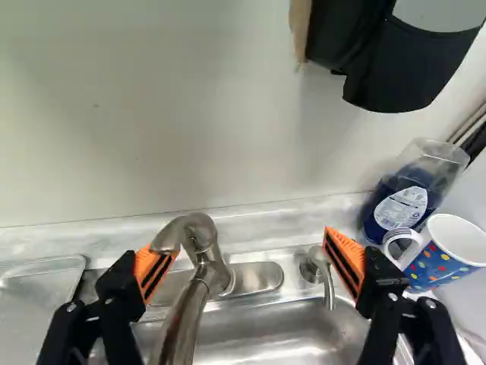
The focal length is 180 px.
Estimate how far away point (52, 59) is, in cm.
17.2
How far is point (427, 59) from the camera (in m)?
0.129
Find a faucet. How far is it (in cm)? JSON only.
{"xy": [314, 260], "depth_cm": 31.6}
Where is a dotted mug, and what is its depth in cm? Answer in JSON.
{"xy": [448, 251], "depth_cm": 23.7}
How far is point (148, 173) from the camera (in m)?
0.283
